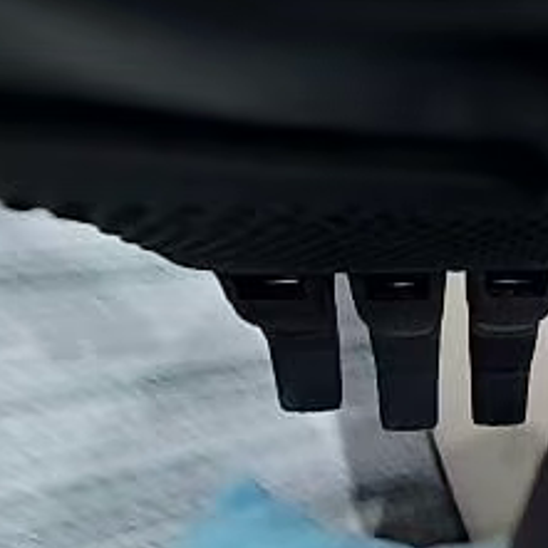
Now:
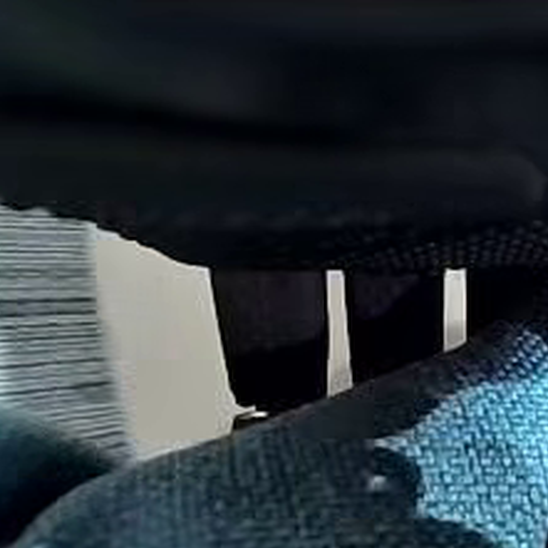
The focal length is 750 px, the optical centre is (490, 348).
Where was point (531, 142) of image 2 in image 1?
on the gripper
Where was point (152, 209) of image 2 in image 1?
on the gripper
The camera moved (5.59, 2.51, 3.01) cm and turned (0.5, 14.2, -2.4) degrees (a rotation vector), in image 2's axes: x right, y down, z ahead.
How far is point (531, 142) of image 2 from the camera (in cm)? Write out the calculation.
Same point in image 1: it moves with the camera, so can't triangulate
Depth ≈ 6.3 cm
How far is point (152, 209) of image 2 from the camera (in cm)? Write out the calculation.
Same point in image 1: it moves with the camera, so can't triangulate
Depth ≈ 7.0 cm
